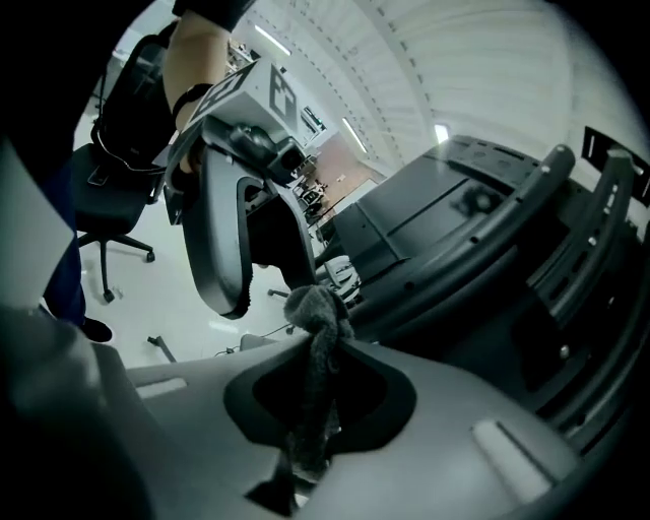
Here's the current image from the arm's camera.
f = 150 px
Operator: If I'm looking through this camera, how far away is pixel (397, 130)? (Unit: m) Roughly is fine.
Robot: 2.44m
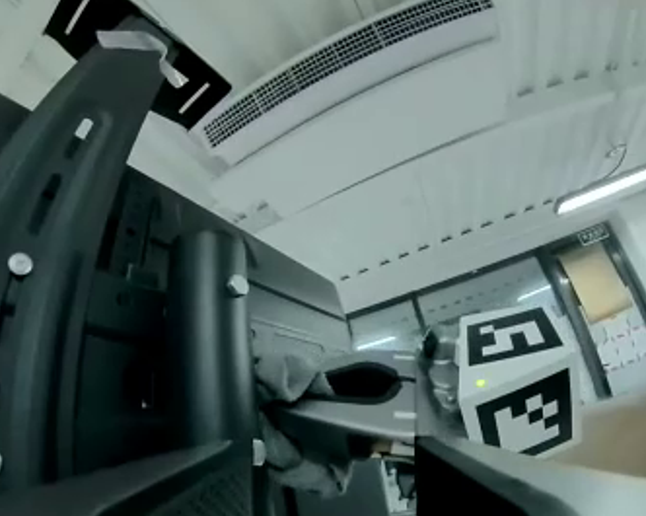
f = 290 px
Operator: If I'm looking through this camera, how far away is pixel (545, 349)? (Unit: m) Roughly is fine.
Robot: 0.12m
